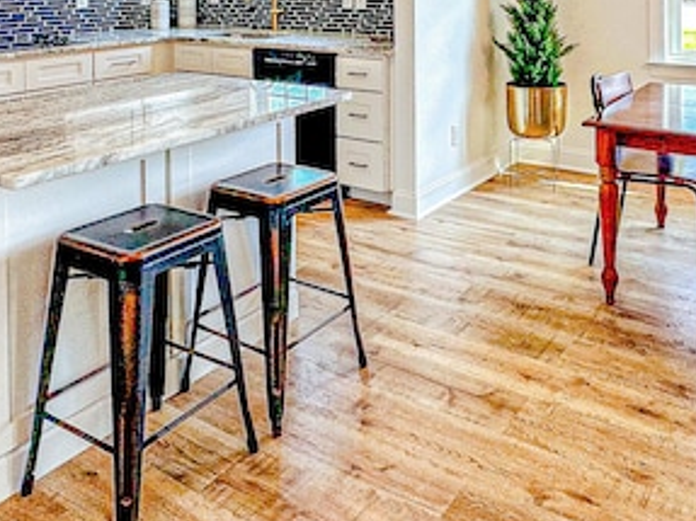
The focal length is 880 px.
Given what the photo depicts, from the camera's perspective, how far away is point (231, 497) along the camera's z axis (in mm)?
2393

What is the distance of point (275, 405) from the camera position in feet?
8.80

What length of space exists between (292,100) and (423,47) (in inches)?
82.3

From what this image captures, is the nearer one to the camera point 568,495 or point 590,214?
point 568,495

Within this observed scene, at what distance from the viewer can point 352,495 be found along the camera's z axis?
238cm

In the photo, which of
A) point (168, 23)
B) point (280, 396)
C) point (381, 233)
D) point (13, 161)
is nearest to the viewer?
point (13, 161)

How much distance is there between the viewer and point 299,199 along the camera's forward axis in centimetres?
274

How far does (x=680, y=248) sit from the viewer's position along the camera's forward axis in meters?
4.24

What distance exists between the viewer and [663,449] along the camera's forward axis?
2534 mm

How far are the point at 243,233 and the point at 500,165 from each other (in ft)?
10.5

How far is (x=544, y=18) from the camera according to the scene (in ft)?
17.4

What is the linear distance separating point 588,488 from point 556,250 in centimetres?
207

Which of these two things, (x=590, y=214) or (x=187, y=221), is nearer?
(x=187, y=221)

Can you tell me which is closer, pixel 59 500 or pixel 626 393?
pixel 59 500

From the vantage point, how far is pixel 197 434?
272cm

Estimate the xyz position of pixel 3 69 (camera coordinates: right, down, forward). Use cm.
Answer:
(-186, -105, 486)

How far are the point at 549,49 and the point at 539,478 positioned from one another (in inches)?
139

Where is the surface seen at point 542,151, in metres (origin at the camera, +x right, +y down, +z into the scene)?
(1.37, -0.77, 6.05)

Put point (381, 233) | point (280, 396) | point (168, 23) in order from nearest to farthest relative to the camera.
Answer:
point (280, 396) → point (381, 233) → point (168, 23)

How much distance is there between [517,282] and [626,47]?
232 centimetres

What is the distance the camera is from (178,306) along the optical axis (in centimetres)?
287

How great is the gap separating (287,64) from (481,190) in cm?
143

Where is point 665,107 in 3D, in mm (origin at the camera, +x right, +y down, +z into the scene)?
(1340, -644, 3581)
